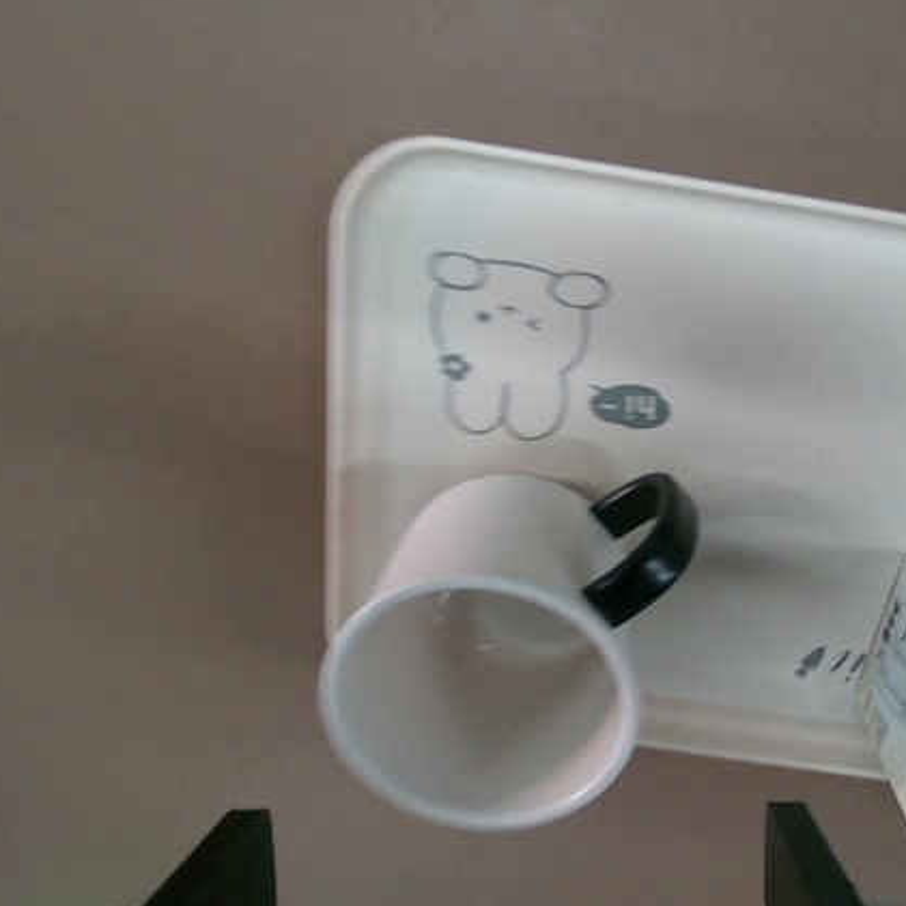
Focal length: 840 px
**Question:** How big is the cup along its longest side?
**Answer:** About 4.8 in.

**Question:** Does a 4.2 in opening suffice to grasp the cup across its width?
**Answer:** Yes.

